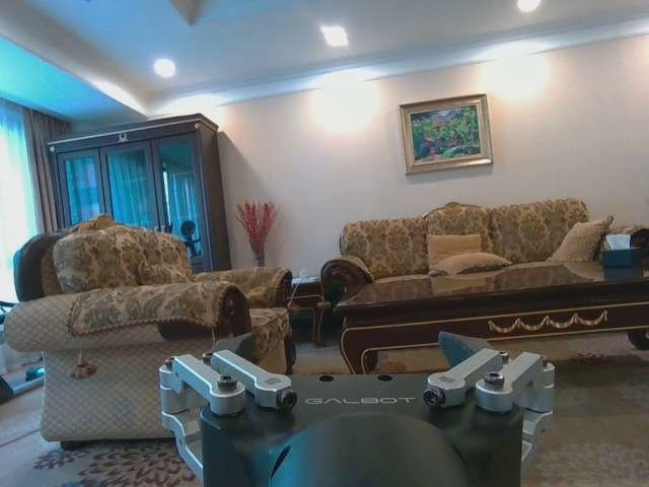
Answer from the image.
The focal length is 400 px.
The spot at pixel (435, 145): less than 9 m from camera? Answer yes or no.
yes

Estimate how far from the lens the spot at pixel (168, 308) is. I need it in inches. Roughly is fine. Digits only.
58

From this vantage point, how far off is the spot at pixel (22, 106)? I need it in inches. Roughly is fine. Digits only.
143

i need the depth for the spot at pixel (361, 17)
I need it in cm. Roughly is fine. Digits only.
319

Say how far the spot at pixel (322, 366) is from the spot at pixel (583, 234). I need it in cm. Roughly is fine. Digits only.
213

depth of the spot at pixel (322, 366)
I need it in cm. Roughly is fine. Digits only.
253

